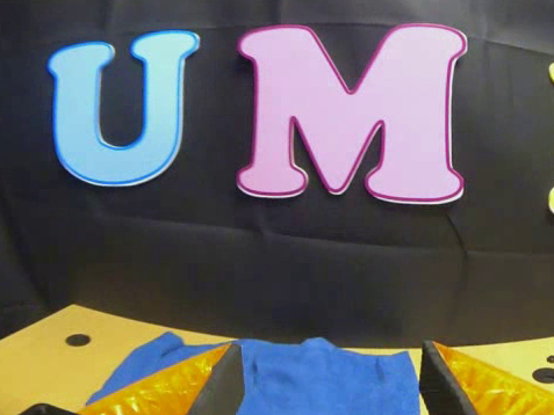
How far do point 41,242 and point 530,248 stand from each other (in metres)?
0.978

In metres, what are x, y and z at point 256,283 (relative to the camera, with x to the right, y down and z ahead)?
(-0.039, 0.151, 0.640)

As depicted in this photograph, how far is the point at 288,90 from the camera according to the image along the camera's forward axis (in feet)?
1.771

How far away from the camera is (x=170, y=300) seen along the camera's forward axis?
69.2 cm

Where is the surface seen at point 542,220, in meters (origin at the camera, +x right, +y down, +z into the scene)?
(0.435, 0.032, 0.500)

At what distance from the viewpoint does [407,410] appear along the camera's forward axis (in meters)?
0.404

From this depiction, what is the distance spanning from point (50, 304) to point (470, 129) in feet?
3.196

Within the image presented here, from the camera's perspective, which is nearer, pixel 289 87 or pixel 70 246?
pixel 289 87

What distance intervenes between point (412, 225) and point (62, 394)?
63.4 centimetres

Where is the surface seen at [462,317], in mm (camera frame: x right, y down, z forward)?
(323, 229, 577)

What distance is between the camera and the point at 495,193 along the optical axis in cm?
50.7

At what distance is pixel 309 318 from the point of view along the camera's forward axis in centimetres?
63.6

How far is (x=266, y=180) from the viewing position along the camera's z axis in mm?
585

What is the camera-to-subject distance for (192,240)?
2.115 feet

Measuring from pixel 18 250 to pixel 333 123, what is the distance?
736mm

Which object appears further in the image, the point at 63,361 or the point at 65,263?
the point at 65,263

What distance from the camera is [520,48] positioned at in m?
0.452

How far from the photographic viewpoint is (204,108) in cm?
58.3

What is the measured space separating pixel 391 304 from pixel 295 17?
1.856 ft

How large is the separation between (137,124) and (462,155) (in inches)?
21.61
